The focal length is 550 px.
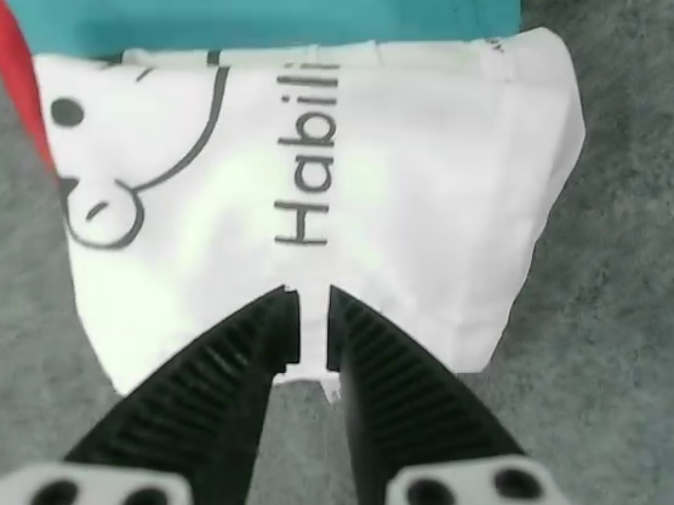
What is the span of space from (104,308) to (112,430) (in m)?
0.119

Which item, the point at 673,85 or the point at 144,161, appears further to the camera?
the point at 673,85

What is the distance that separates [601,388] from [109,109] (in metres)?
0.233

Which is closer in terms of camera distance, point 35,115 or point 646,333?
point 35,115

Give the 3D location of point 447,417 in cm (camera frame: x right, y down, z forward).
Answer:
(1.8, 2.7, 9.3)

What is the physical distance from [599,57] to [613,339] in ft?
0.398

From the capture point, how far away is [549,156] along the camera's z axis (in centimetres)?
18.1

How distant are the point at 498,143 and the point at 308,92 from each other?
0.210ft

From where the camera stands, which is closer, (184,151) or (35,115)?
(184,151)

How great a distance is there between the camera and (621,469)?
0.857 feet

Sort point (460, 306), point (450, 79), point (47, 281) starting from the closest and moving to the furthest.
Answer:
point (450, 79) < point (460, 306) < point (47, 281)

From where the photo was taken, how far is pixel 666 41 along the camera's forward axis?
217 millimetres

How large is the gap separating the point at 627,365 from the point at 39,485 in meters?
0.245

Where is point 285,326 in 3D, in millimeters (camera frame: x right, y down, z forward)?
(-12, 17, 124)

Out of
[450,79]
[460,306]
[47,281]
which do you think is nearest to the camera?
[450,79]

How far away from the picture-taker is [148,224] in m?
0.184

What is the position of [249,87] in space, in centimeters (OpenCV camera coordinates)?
(-2.8, -5.2, 17.2)

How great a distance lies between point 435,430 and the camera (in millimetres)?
91

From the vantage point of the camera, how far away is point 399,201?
18.4cm

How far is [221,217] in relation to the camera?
7.26 inches

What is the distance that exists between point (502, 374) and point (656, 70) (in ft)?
0.467

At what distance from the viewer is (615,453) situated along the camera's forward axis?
0.259m

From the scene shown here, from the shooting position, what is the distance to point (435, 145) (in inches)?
7.06
